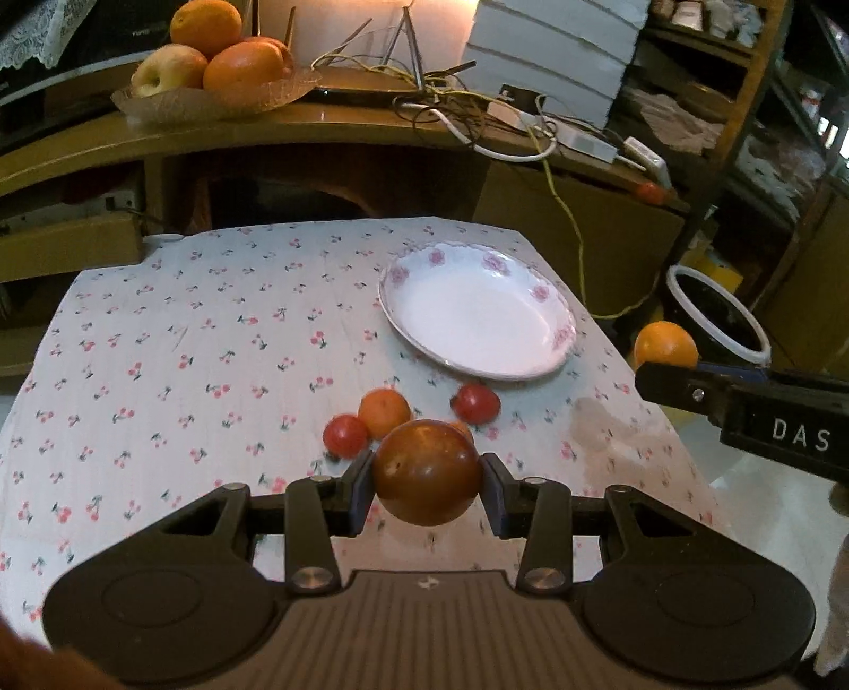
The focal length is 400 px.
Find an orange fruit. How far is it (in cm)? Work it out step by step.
Position in the image: (383, 412)
Edges: (363, 423), (403, 397)
Size in the image = √((403 − 363)² + (423 − 397)²) = 48 px
Actual size ≈ 3.2 cm
Depth = focal length × actual size ÷ size in the image = 400 × 3.2 ÷ 48 = 26.7 cm
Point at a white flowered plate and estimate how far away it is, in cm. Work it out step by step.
Position in the image: (478, 319)
Edges: (383, 271), (570, 350)
Size in the image = √((570 − 383)² + (350 − 271)²) = 203 px
Actual size ≈ 17.6 cm
Depth = focal length × actual size ÷ size in the image = 400 × 17.6 ÷ 203 = 34.7 cm
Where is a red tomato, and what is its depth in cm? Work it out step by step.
Position in the image: (345, 434)
Edges: (326, 451), (363, 422)
Size in the image = √((363 − 326)² + (451 − 422)²) = 47 px
Actual size ≈ 3.0 cm
Depth = focal length × actual size ÷ size in the image = 400 × 3.0 ÷ 47 = 25.5 cm
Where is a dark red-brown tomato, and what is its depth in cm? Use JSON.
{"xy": [425, 473], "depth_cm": 12.3}
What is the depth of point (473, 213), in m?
0.499
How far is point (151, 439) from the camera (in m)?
0.219
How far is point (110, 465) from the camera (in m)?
0.195
